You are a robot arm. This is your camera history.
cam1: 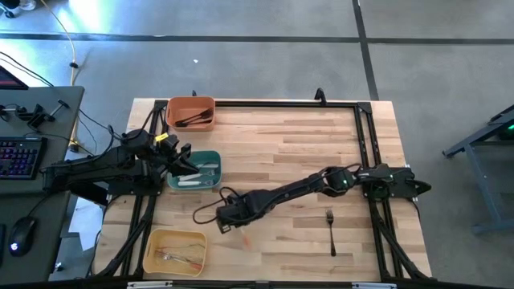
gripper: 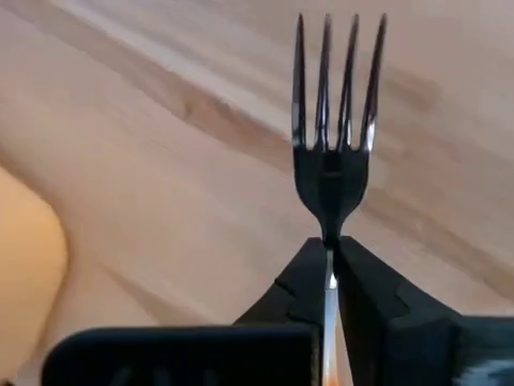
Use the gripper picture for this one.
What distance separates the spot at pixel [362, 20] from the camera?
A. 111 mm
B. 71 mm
A.

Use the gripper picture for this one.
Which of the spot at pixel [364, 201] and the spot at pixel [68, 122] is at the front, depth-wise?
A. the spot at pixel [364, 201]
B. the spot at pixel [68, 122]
A.

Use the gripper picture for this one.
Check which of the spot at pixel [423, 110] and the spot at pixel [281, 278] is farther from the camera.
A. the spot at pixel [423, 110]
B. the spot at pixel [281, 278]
A.

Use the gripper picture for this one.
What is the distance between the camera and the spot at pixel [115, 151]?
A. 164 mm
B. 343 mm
A.

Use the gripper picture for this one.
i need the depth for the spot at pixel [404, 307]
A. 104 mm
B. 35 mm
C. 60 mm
C.

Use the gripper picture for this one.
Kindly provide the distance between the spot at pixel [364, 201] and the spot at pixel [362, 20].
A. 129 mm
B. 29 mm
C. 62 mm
C.

